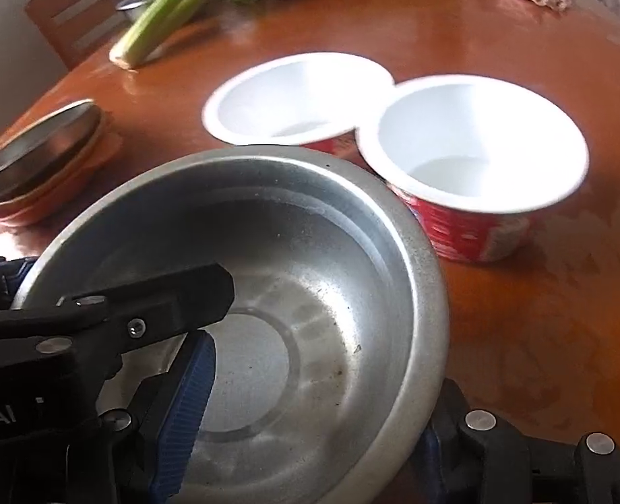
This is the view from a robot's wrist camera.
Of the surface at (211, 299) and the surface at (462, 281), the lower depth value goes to the surface at (211, 299).
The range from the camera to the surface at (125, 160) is thirty-two centimetres.
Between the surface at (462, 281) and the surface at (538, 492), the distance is thirteen centimetres.
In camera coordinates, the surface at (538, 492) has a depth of seven centimetres.
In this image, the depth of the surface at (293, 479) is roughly twelve centimetres.
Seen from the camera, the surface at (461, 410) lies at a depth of nine centimetres.
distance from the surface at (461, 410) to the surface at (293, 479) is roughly six centimetres
